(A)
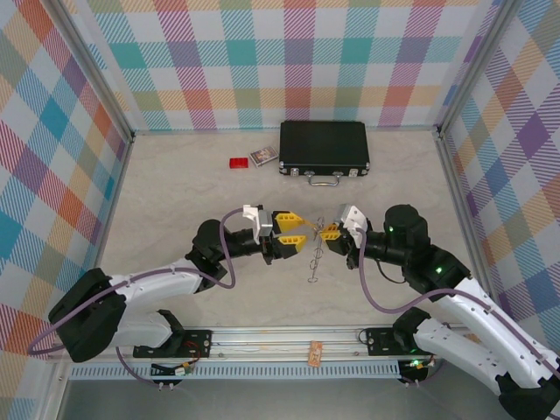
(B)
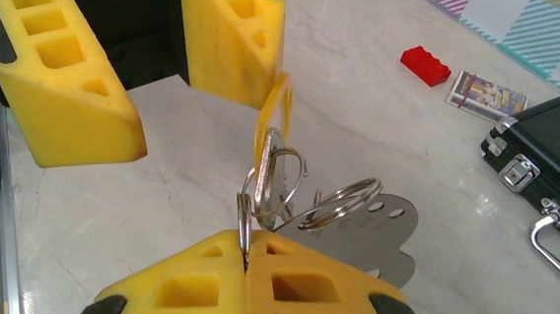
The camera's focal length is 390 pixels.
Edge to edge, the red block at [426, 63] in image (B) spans 3.7 centimeters.
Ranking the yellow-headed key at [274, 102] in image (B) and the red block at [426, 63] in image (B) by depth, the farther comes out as the red block.
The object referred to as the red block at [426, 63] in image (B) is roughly 6.8 centimeters long.
